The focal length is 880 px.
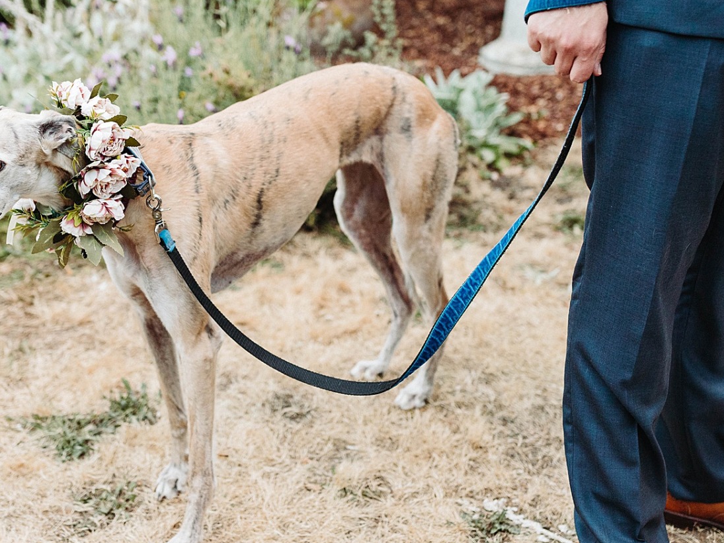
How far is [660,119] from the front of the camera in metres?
1.78

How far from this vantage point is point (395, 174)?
282 cm

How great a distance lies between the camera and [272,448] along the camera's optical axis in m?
2.97

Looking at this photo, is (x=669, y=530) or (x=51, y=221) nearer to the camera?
(x=51, y=221)

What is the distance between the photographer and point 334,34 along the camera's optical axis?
521 centimetres

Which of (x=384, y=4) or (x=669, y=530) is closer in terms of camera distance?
(x=669, y=530)

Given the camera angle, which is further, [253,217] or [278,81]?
[278,81]

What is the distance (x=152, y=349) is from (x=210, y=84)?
202 cm

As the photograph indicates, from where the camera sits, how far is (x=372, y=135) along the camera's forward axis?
9.08 ft

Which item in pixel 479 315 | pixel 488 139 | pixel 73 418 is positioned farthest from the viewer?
pixel 488 139

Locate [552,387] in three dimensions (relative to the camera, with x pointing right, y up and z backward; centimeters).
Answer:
(70, -43, -337)

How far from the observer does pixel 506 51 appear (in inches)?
240

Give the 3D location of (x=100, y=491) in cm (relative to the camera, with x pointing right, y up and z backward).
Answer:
(-82, -69, -274)

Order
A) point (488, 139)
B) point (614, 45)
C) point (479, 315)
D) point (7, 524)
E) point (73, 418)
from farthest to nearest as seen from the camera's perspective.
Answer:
1. point (488, 139)
2. point (479, 315)
3. point (73, 418)
4. point (7, 524)
5. point (614, 45)

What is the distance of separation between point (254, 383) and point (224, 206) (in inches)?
45.2

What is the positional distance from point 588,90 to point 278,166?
92 centimetres

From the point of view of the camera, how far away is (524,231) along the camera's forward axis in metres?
4.63

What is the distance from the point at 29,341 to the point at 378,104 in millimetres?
1850

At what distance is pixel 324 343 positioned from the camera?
12.0ft

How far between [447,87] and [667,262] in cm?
309

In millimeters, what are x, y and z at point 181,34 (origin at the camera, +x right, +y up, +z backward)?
(-942, 1240, -4459)

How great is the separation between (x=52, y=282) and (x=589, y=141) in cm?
284

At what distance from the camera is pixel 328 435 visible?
121 inches
